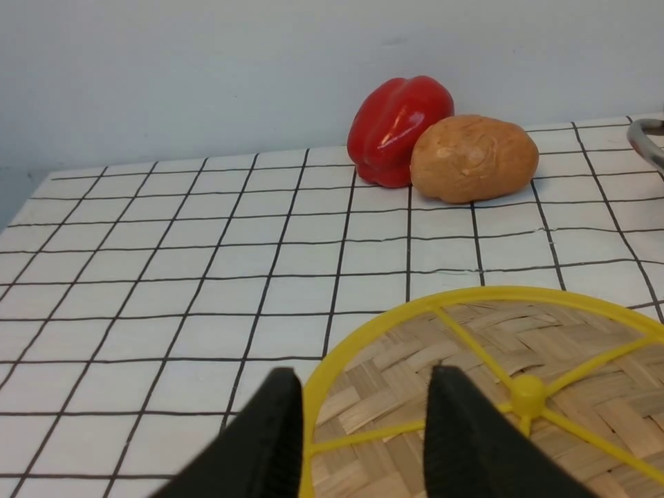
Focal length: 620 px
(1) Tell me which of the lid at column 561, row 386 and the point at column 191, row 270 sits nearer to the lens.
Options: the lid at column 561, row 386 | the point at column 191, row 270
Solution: the lid at column 561, row 386
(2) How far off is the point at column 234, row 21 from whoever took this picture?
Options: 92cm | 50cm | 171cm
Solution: 50cm
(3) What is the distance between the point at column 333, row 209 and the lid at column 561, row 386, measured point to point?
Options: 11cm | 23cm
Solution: 23cm
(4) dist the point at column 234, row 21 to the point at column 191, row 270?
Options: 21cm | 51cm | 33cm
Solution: 21cm
